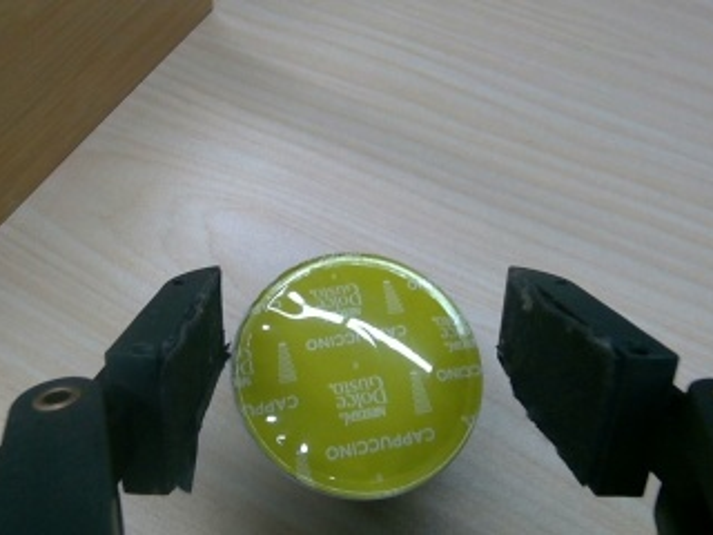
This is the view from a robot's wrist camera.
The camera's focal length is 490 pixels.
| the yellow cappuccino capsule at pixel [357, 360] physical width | 43 millimeters. |
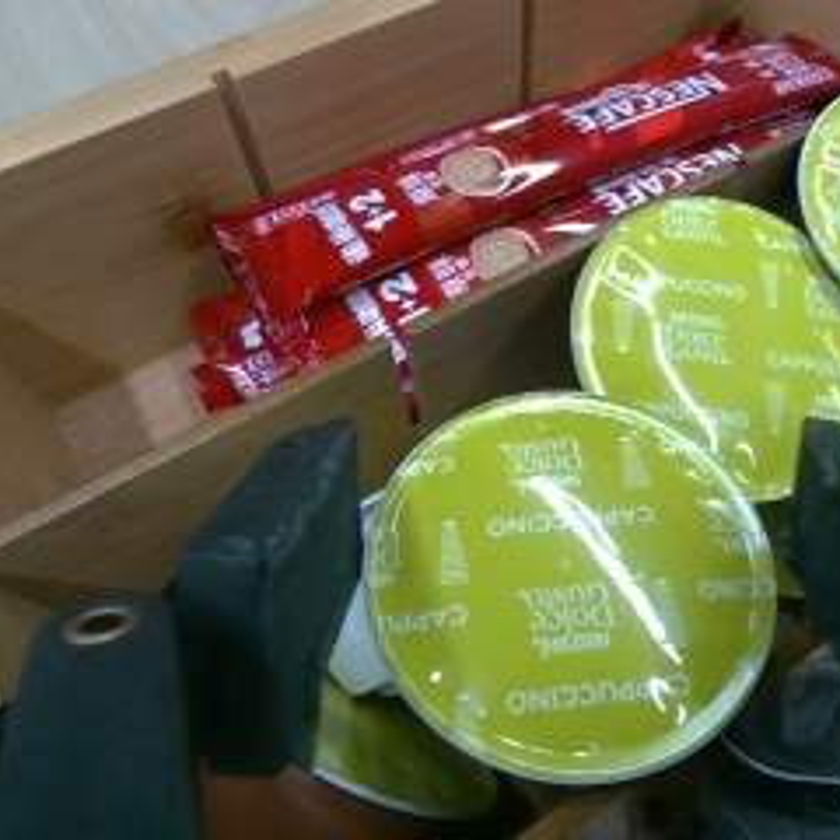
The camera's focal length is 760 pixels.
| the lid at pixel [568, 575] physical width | 45 millimeters. |
